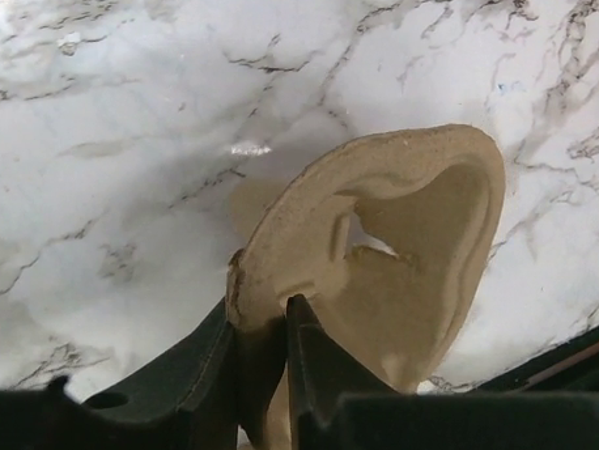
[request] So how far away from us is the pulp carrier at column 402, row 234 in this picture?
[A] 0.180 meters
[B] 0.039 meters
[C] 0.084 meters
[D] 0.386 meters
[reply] A
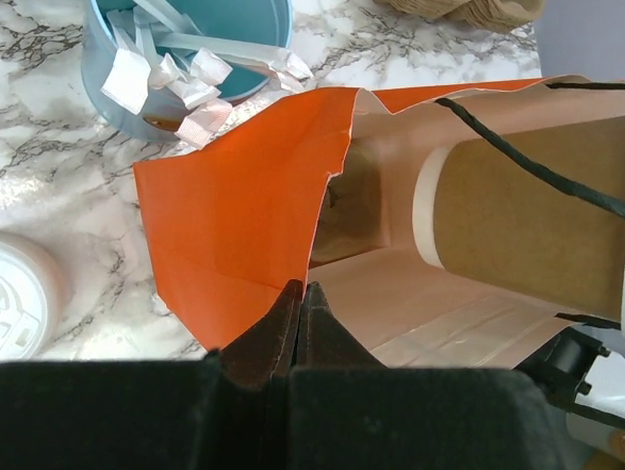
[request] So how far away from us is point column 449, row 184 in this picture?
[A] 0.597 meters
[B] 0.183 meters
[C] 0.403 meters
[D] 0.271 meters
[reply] B
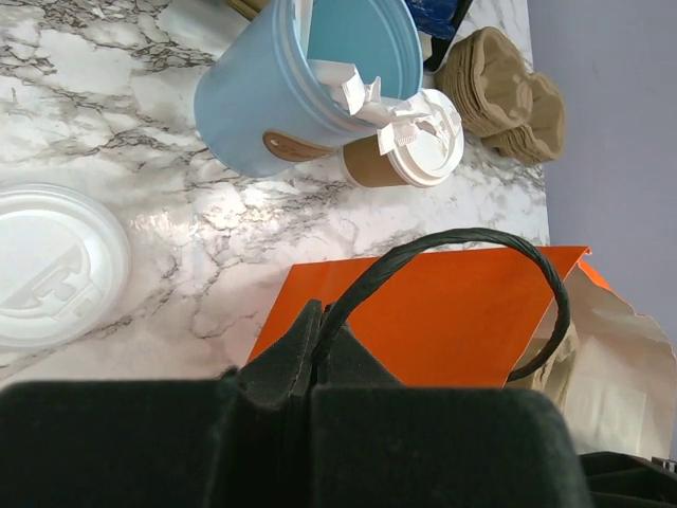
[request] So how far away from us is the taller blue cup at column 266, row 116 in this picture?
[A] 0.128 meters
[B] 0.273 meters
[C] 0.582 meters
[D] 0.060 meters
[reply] B
